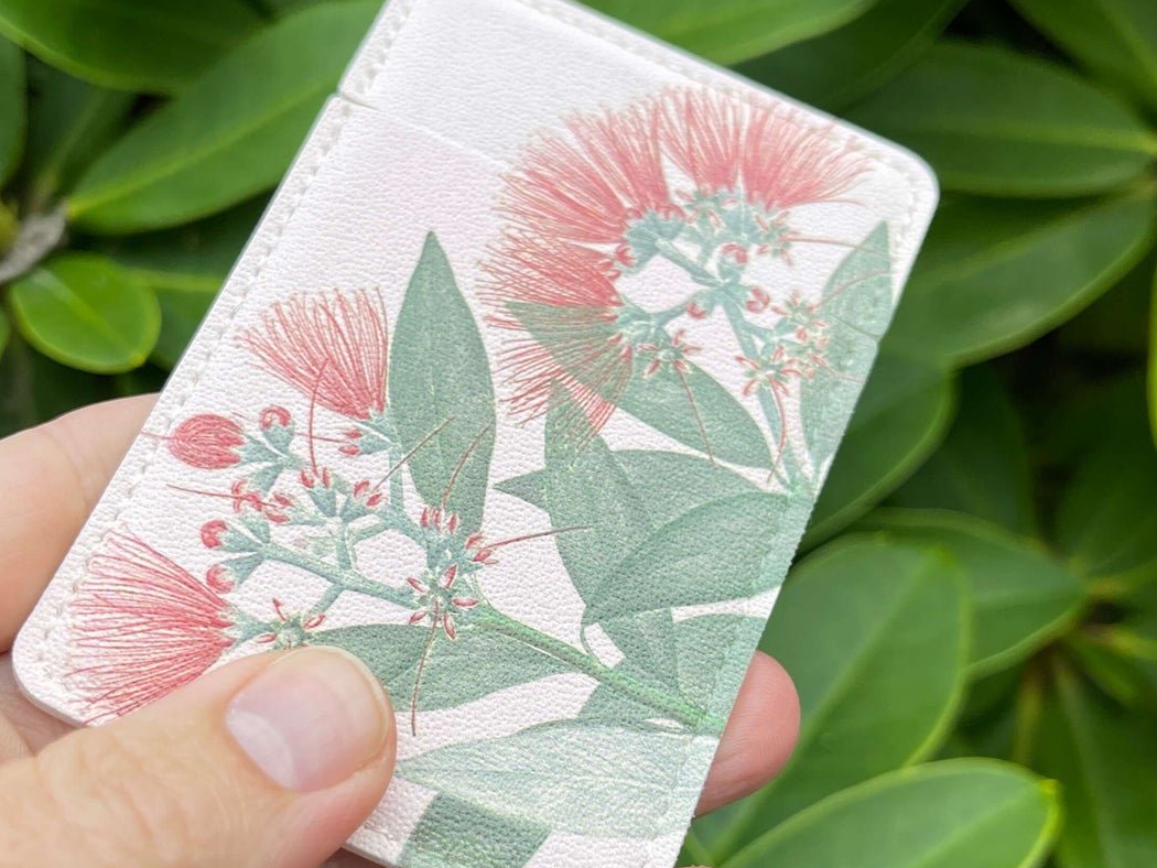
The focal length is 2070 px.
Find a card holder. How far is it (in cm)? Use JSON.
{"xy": [507, 435], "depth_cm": 21.5}
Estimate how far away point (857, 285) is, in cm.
22.6
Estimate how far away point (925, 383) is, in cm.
23.9
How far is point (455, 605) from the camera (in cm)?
21.0
